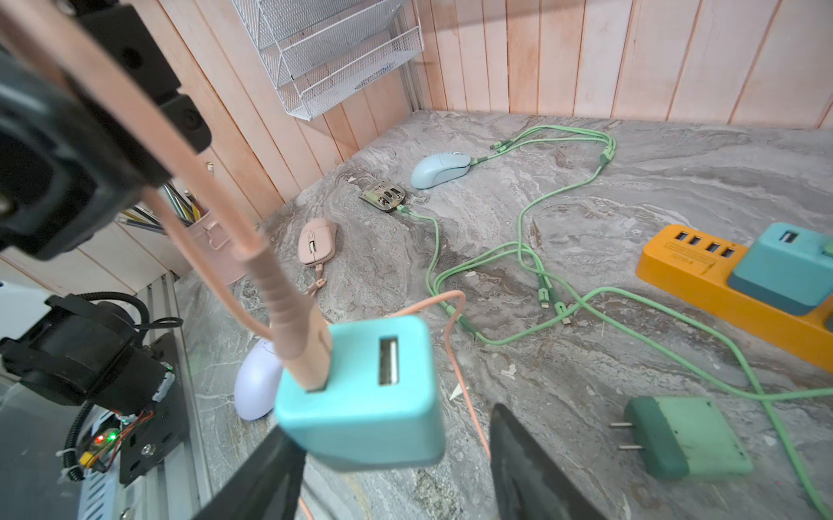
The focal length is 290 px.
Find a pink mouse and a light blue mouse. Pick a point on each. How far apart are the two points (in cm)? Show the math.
Pink mouse: at (316, 241), depth ≈ 46.9 cm
Light blue mouse: at (439, 176), depth ≈ 50.2 cm
Offset across the image ≈ 22.9 cm
Depth offset = 50.2 - 46.9 = 3.3 cm
Straight-line distance = √(offset across the image² + depth offset²) = √(22.9² + 3.3²) = 23.1 cm
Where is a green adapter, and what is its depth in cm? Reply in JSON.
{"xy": [684, 438], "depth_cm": 18.0}
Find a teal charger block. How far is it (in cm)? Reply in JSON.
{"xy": [360, 396], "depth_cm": 7.0}
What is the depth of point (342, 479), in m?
0.25
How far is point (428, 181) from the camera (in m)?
0.51
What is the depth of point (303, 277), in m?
0.46
